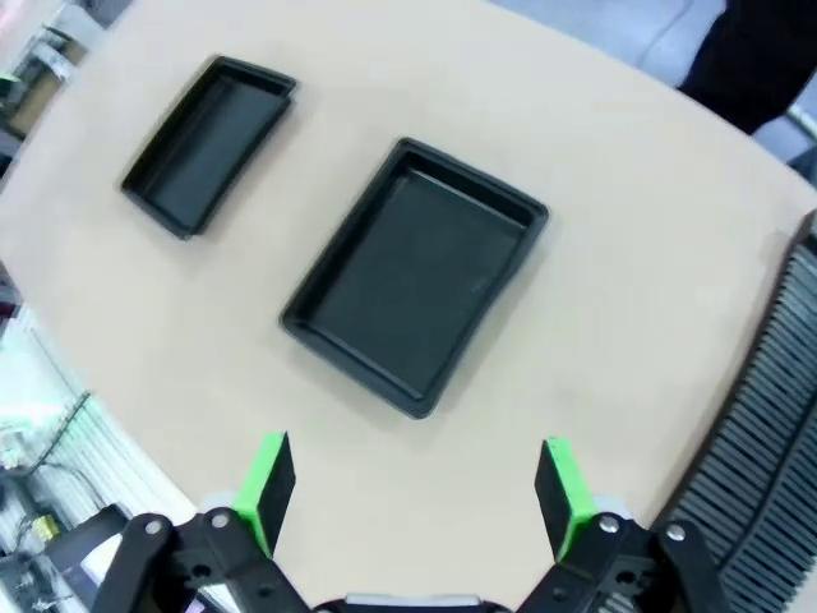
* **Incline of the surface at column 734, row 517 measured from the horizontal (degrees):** 2 degrees
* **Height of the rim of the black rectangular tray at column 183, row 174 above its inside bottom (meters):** 0.03 meters
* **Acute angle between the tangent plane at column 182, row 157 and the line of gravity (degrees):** 88 degrees
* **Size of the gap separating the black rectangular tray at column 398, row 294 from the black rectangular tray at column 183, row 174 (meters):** 0.12 meters
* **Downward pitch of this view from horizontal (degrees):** 75 degrees
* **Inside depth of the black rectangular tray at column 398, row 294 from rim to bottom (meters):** 0.03 meters
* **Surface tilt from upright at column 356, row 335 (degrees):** 88 degrees
